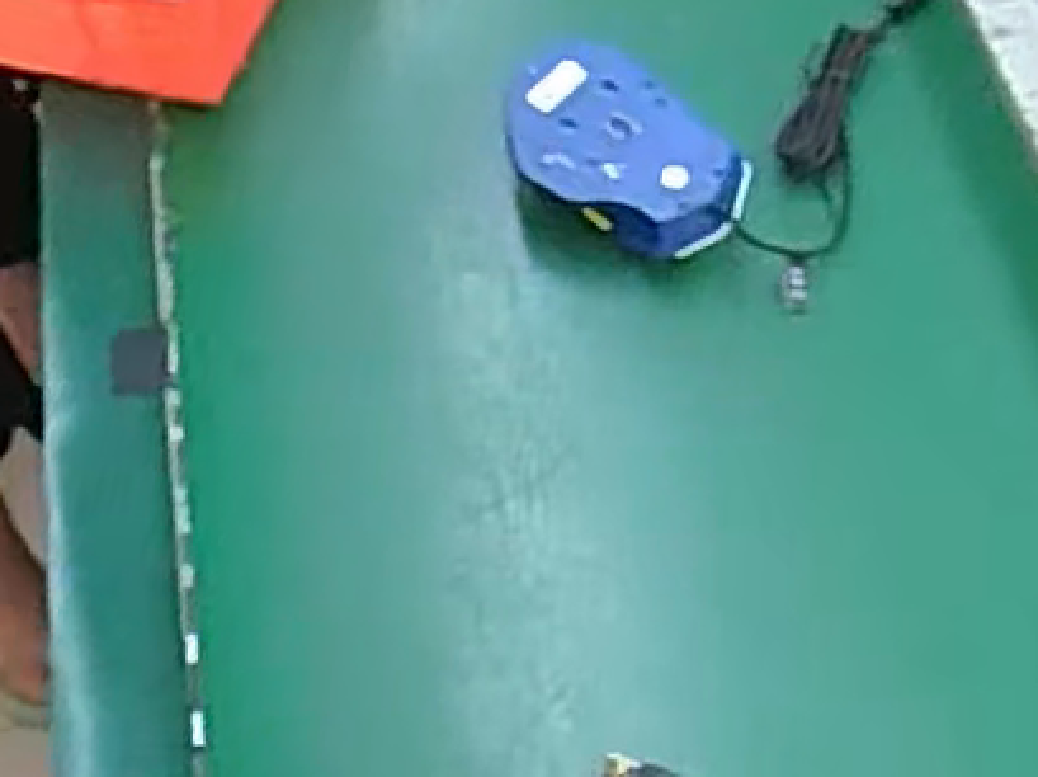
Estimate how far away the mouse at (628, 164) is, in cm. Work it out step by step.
Edge pixels: (517, 77), (738, 226)
True span ≈ 12.1 cm
Span in the image = √((738 - 517)² + (226 - 77)²) = 267 px
Focal length ≈ 1670 px
Distance from the camera = focal length × true span / span in the image = 1670 × 12.1 / 267 = 75.7 cm
